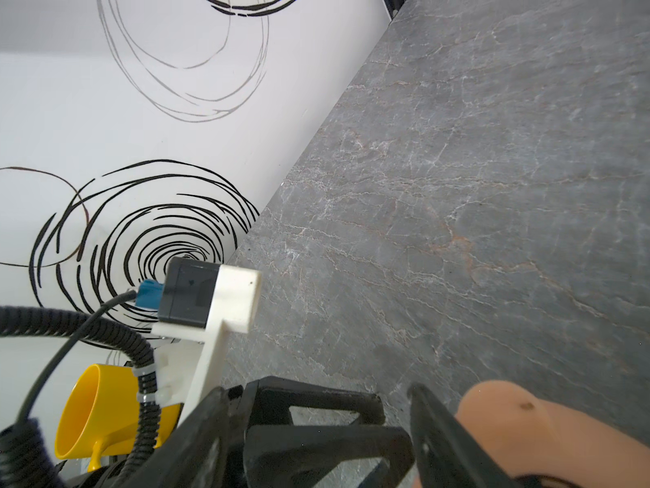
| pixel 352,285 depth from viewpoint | 26.1 centimeters |
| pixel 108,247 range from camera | 37.6 centimeters |
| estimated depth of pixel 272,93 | 41.6 centimeters |
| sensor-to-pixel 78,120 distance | 30.7 centimeters |
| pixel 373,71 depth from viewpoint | 38.0 centimeters |
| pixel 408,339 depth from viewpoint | 21.3 centimeters |
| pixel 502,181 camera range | 21.9 centimeters |
